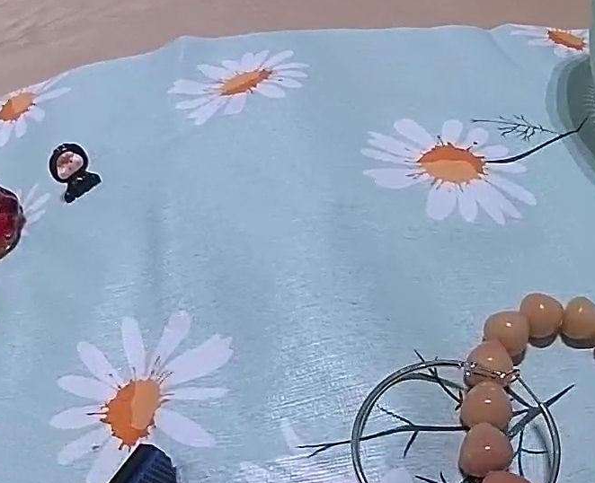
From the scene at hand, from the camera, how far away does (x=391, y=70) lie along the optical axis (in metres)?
0.24

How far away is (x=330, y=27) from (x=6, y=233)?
0.624 ft

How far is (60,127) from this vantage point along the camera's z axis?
9.37 inches

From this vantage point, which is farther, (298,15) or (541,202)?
(298,15)

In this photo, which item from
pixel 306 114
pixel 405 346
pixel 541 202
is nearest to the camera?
pixel 405 346

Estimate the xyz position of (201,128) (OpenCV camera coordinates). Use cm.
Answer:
(-3.8, -4.4, 21.3)

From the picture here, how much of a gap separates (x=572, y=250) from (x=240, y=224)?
0.10 meters

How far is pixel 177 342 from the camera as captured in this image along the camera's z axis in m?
0.15

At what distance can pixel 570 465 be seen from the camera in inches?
4.32

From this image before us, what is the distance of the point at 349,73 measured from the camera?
0.23 metres

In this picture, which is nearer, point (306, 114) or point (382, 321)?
point (382, 321)

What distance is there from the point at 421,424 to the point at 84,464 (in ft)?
0.28

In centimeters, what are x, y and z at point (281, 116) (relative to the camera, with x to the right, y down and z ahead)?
(-0.7, -4.9, 21.2)

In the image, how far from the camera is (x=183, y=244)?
0.563ft

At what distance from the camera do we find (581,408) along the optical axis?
121 millimetres

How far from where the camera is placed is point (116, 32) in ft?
1.02

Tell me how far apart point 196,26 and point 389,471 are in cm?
26.5

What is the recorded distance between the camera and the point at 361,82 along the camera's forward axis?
23.0cm

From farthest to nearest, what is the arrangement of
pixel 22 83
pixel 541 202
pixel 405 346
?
pixel 22 83, pixel 541 202, pixel 405 346

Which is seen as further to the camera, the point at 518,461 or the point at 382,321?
the point at 382,321

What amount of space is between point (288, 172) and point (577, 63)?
0.17m

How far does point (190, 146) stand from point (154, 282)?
64 millimetres

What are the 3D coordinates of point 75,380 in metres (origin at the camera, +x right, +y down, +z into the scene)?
(-0.064, 0.037, 0.145)
